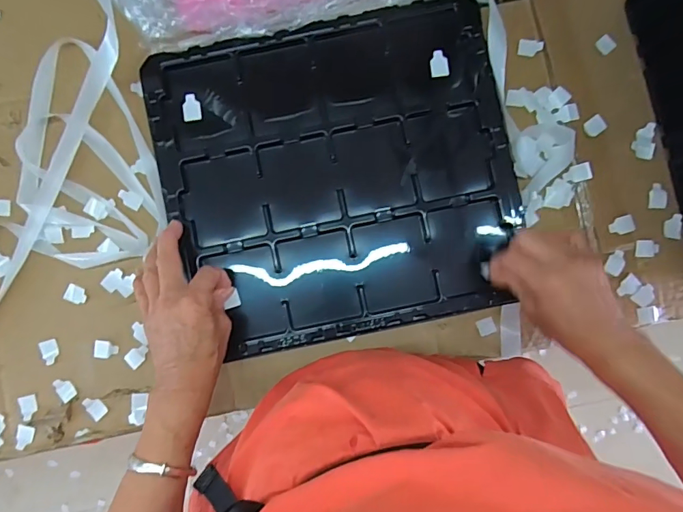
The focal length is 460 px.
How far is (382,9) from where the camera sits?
19.69 inches

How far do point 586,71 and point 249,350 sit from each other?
0.48 m

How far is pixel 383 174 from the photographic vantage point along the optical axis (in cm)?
49.6

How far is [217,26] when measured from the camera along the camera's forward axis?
19.43 inches

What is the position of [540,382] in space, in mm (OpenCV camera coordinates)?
(176, 112, 410)

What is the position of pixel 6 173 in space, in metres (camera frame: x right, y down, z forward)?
(-0.379, -0.093, 0.505)

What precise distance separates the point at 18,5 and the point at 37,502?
51.12 inches

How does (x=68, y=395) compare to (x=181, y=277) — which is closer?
(x=181, y=277)

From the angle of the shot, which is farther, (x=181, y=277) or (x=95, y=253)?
(x=95, y=253)

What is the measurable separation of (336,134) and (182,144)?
16.9 centimetres

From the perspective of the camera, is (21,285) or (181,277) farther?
(21,285)

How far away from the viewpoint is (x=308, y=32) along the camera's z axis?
49.8 centimetres

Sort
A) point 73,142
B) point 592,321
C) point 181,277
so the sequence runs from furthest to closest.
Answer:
1. point 73,142
2. point 181,277
3. point 592,321

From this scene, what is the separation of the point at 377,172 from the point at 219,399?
0.30 meters

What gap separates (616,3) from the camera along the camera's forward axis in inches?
20.93

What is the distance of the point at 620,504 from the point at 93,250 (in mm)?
515

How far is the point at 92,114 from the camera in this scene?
0.50m

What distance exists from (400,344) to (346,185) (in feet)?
0.61

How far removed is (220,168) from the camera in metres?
0.50

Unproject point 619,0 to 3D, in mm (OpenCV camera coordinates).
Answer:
(313, -289, 531)

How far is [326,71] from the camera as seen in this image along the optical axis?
506 millimetres

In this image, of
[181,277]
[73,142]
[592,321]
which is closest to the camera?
[592,321]

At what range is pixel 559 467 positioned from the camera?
18.4 cm
